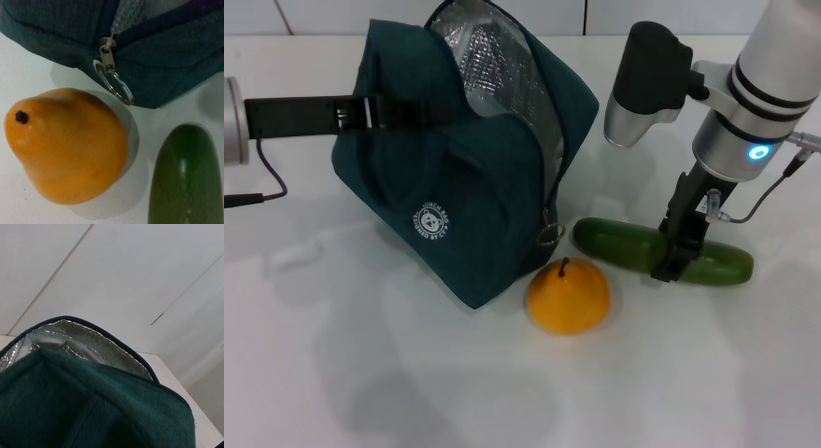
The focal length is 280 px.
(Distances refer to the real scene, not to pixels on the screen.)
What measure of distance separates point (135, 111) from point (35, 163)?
0.342ft

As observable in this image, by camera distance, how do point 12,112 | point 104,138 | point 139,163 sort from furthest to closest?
point 139,163
point 104,138
point 12,112

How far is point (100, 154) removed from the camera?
173mm

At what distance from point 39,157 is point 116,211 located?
0.322 feet

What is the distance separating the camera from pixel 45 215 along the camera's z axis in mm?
221

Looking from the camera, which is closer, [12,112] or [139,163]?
[12,112]

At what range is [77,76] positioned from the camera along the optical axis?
24.1 centimetres

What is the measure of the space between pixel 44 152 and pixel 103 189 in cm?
5.7

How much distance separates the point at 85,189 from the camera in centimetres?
17.5

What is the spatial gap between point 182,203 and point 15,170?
0.135 metres

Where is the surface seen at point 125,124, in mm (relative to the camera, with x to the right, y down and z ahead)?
(11, 10, 230)

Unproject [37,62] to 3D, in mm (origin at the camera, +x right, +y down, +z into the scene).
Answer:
(-65, -43, 246)

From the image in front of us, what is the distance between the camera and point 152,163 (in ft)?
0.730

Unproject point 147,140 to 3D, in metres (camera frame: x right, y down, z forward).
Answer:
(0.028, 0.023, 0.226)

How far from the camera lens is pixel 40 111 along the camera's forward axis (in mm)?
142

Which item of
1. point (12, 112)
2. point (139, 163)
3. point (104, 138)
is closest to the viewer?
point (12, 112)

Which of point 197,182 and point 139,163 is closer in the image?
point 197,182

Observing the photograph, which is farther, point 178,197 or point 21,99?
point 21,99

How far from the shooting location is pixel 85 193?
17.7 cm

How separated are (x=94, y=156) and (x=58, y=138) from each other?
0.030 metres

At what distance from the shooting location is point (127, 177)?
222mm

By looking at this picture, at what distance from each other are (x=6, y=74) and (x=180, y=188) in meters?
0.172

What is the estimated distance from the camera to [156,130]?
22.7cm
